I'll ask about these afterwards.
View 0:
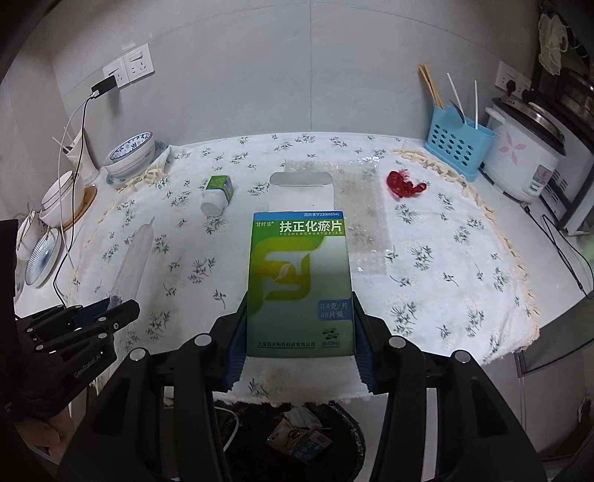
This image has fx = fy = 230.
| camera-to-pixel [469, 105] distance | 0.419 m. |
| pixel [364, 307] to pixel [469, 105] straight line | 0.616 m. |
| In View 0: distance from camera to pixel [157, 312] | 0.254 m. |
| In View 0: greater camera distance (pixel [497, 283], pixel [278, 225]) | Pixel [497, 283]. |
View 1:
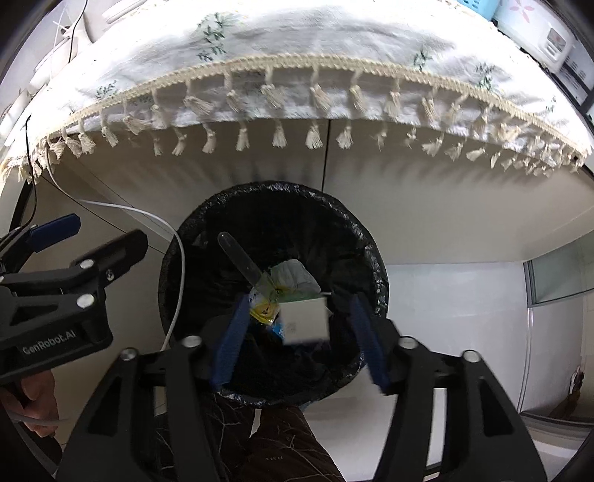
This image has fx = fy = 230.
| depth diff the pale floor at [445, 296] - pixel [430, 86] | 0.711 m. |
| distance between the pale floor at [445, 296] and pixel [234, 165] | 0.958 m. |
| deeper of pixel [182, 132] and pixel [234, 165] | Pixel [234, 165]. |
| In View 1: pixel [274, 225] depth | 0.356 m. |
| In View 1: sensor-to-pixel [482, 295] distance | 0.822 m. |
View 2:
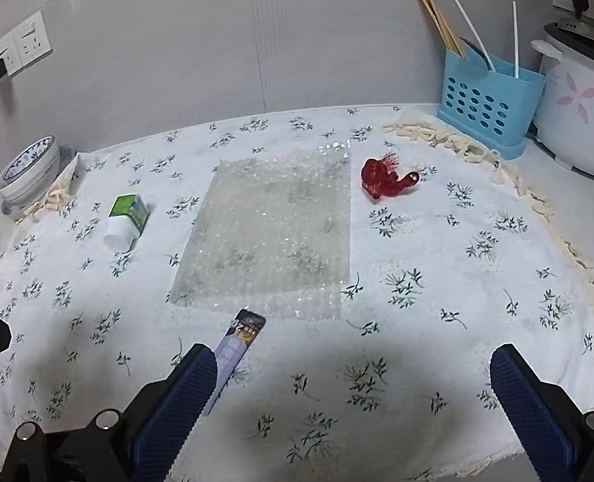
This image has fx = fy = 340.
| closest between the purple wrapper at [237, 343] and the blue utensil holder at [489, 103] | The purple wrapper. |
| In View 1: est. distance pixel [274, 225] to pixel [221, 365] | 0.297 m. |
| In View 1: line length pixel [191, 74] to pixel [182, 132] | 0.068 m. |
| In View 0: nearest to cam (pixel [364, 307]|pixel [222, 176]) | Pixel [364, 307]. |
